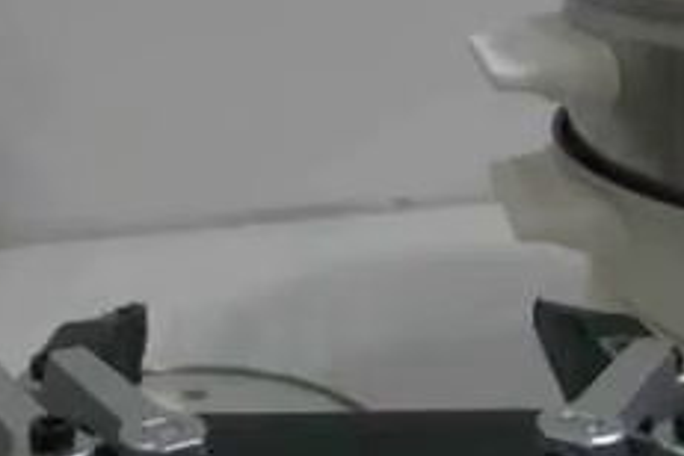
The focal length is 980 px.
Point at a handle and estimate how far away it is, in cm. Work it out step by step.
Position in the image: (543, 57)
Opposite edges: (478, 60), (617, 60)
Apparent size = 617 - 478 = 139 px
Real size ~ 5.3 cm
Depth = focal length * real size / apparent size = 980 * 5.3 / 139 = 37.4 cm
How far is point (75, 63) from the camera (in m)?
0.76
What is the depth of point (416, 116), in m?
0.76
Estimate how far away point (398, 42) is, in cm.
74.3
